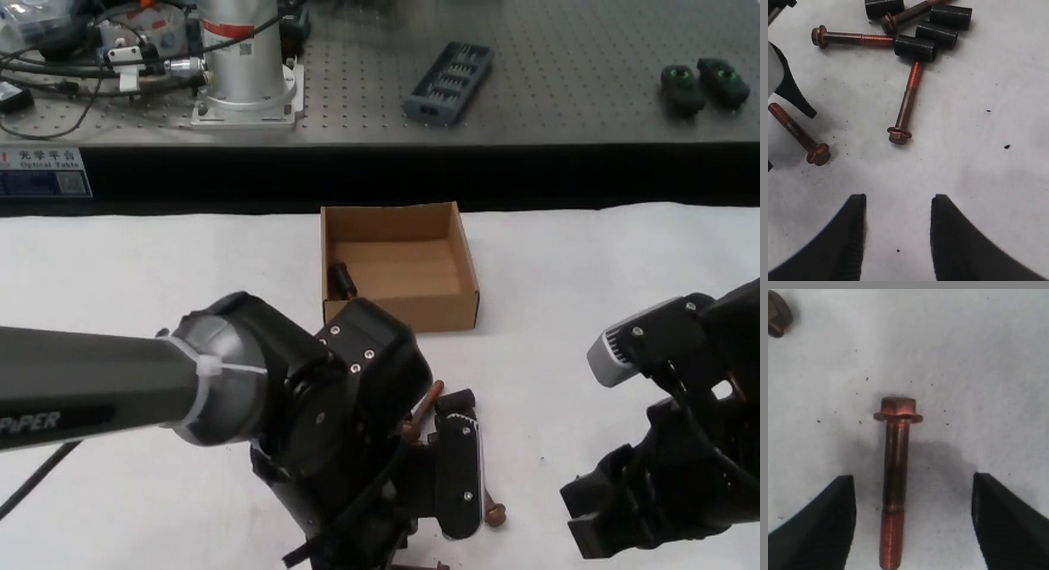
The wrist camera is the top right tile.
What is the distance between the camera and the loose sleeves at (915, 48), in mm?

I'd estimate 234 millimetres.

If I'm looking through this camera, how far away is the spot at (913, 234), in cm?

Maybe 22.3 centimetres.

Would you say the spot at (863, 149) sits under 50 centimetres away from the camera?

yes

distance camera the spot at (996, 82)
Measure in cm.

It's about 23.7 centimetres away.

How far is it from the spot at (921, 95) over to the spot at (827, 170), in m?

My estimate is 0.100 metres.

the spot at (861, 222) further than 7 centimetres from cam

yes

